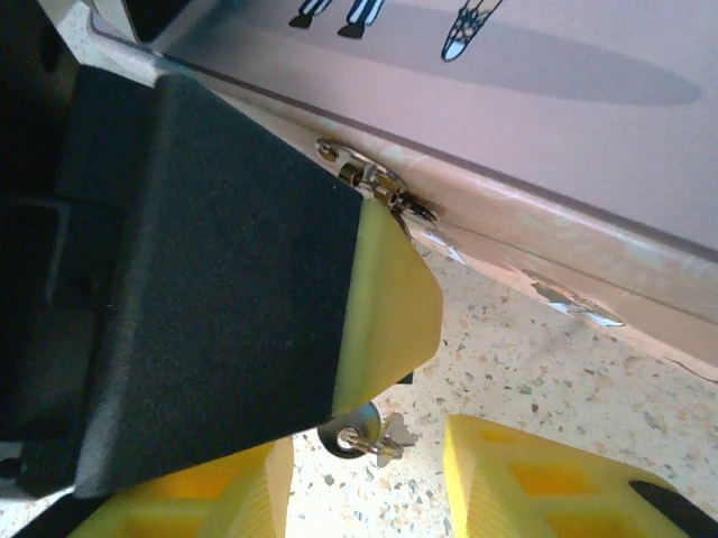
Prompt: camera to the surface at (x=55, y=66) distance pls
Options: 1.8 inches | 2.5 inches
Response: 2.5 inches

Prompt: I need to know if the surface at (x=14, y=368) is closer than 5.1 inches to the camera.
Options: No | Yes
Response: Yes

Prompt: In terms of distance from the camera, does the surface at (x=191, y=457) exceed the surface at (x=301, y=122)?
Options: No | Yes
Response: No

